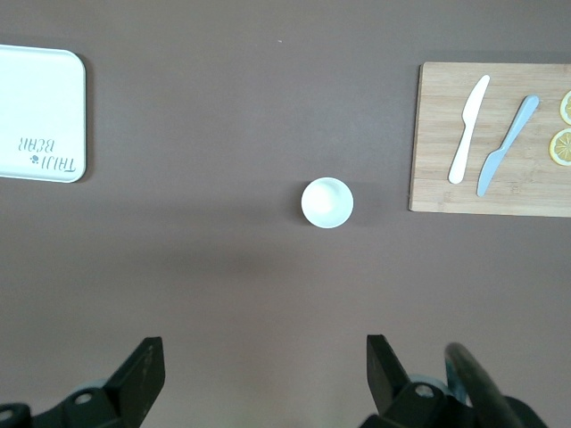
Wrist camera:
> Locate the cutting board and estimate the distance from the camera (centimeters). Format: JSON
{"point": [500, 187], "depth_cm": 56.6}
